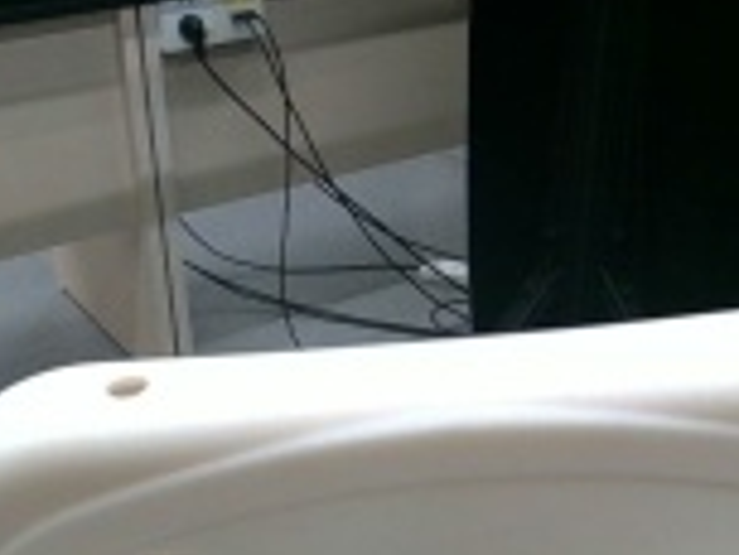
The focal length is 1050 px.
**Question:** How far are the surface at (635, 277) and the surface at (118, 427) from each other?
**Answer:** about 5 feet

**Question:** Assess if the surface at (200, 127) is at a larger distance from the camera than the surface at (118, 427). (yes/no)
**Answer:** yes

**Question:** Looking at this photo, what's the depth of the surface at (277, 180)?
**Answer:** about 6 feet

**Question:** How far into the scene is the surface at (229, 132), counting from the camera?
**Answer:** about 6 feet

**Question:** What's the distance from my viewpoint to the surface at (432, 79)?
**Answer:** about 6 feet

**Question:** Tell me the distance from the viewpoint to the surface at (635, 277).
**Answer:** about 5 feet

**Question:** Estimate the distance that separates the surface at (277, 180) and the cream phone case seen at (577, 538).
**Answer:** about 6 feet

